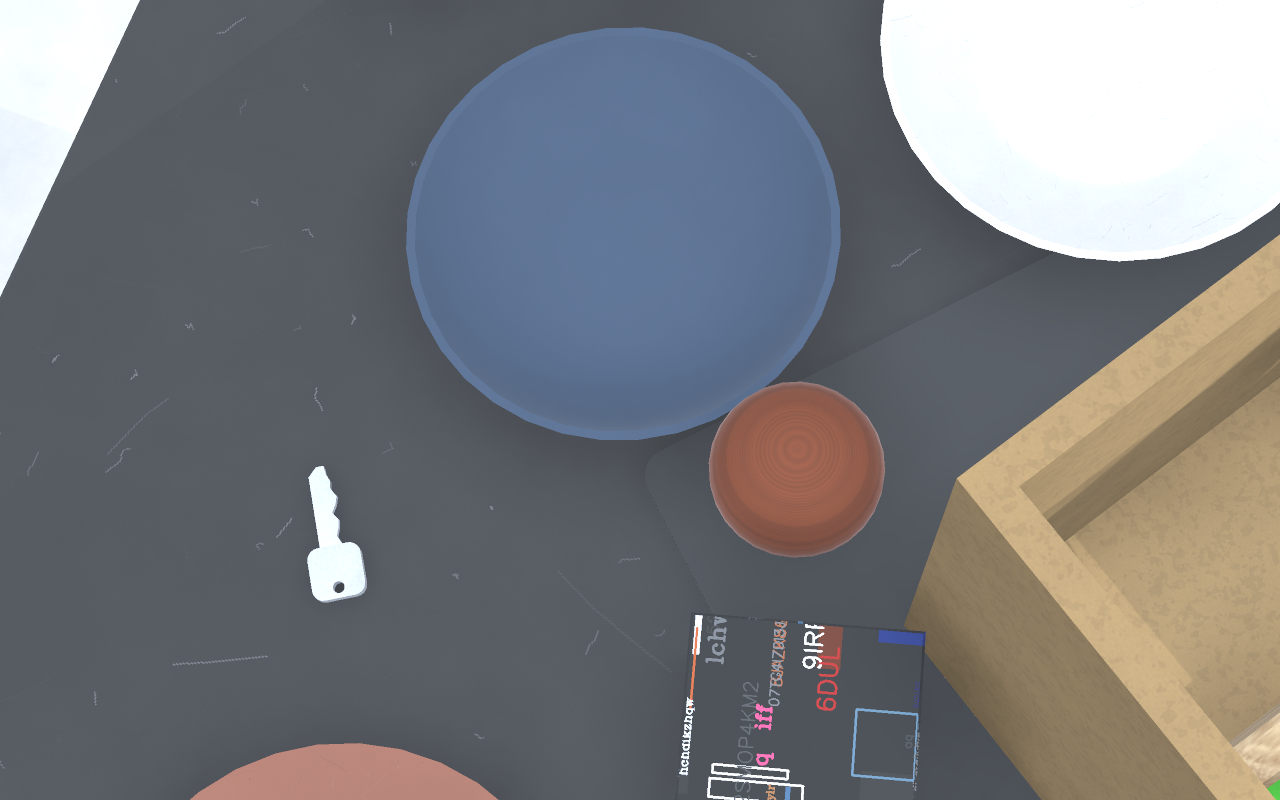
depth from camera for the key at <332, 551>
29.6 inches
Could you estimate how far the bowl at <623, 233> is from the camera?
30.5 inches
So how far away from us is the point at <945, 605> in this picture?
25.4 inches
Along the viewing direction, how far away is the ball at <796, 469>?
27.3 inches
